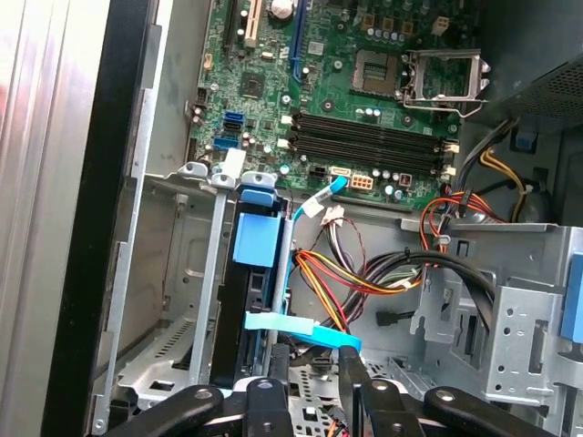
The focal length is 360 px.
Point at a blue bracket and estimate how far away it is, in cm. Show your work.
Pixel: (302, 328)
Edges: (246, 316), (361, 342)
Apparent size = √((361 - 246)² + (342 - 316)²) = 118 px
Physical size ≈ 6.5 cm
Distance from the camera = focal length × physical size / apparent size = 360 × 6.5 / 118 = 19.8 cm
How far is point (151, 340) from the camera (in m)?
0.279
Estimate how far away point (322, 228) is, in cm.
34.7
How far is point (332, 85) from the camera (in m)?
0.338
